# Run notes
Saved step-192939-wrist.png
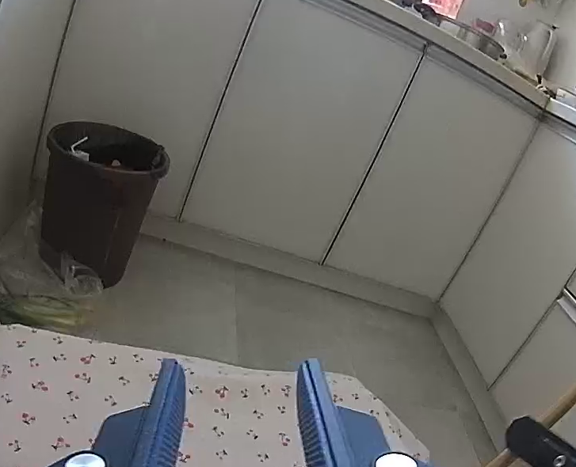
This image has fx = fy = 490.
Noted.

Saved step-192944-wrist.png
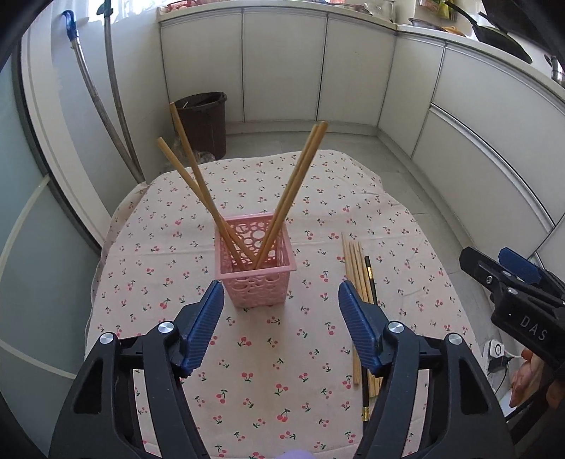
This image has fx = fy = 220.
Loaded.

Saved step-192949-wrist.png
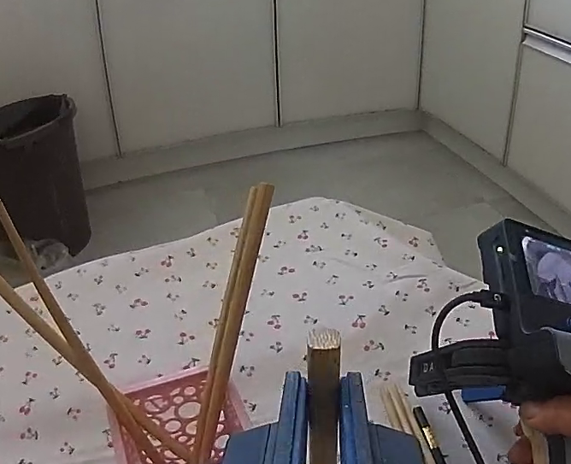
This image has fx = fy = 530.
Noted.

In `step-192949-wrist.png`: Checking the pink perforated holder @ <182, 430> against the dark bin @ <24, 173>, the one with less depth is the pink perforated holder.
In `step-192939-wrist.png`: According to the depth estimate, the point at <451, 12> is 155 centimeters from the camera.
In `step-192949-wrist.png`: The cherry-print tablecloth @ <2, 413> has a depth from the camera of 39 centimeters.
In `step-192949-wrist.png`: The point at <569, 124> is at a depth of 88 centimeters.
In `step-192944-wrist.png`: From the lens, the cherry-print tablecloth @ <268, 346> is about 24 centimeters away.
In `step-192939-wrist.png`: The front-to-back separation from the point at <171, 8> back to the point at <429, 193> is 29 centimeters.
